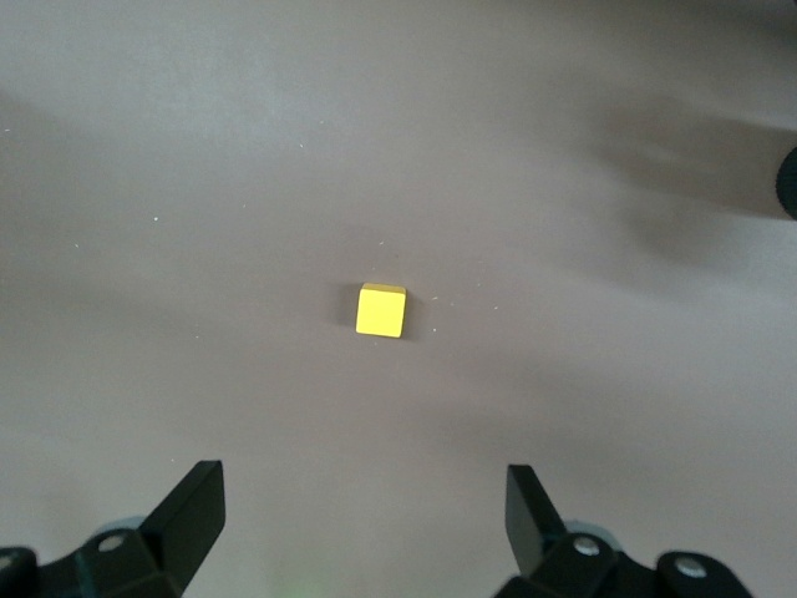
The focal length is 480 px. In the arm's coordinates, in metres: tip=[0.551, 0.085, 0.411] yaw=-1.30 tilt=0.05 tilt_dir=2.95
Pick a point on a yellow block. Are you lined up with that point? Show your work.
Yellow block: pixel (380, 310)
Going straight down, the gripper lands at: (395, 303)
Offset right in the image ~ -0.016 m
Offset up in the image ~ -0.008 m
Image right, in the arm's axes = (cos(yaw), sin(yaw)) = (cos(-1.30), sin(-1.30)) = (0.267, -0.964)
Image up, in the arm's axes = (-sin(yaw), cos(yaw)) = (0.964, 0.267)
Move = offset right * image right + offset up * image up = -0.016 * (0.267, -0.964) + (-0.008) * (0.964, 0.267) = (-0.012, 0.013) m
Goal = tip + move = (0.551, 0.085) + (-0.012, 0.013) = (0.539, 0.098) m
Length of the move = sqrt((-0.012)**2 + 0.013**2) = 0.018 m
Lined up (within 0.02 m)? 0.018 < 0.02, so yes
